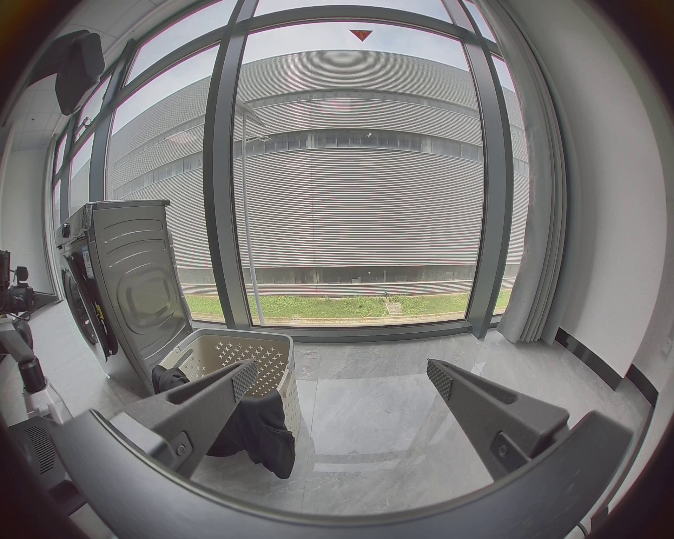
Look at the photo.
(1) how far is pixel [375, 118] from pixel [335, 290] in real life
Roughly is fine.
Solution: About 93 centimeters.
(2) How far does the camera sit from pixel [401, 244]? Roughly is fine.
Solution: About 93 centimeters.
(3) Tell me whether pixel [184, 307] is closer to the camera than pixel [240, 217]. True or false?
Solution: True.
(4) depth of pixel [335, 290]
Roughly is fine.
Solution: About 101 centimeters.
(5) Could you estimate how far pixel [375, 118] is from the camera? Roughly is fine.
Solution: About 73 centimeters.
(6) Find the distance between pixel [273, 203] and the camera. Roughly is fine.
Solution: About 87 centimeters.
